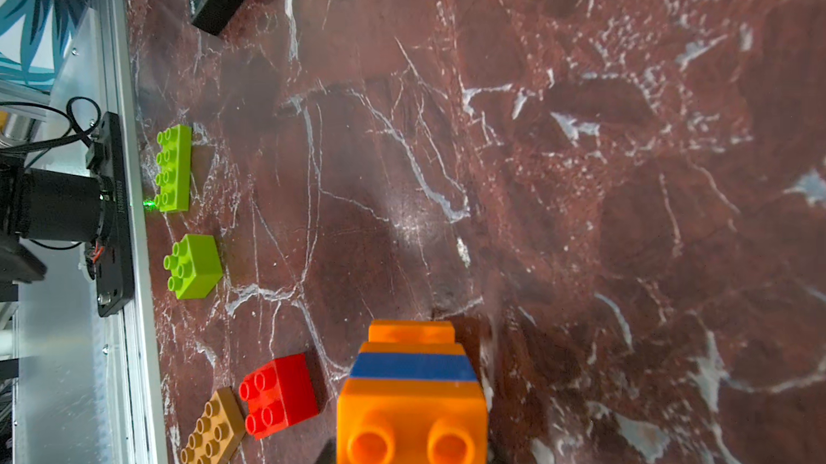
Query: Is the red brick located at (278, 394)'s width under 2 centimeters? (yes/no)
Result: No.
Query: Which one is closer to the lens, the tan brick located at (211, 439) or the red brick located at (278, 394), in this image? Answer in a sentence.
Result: The red brick is nearer the lens.
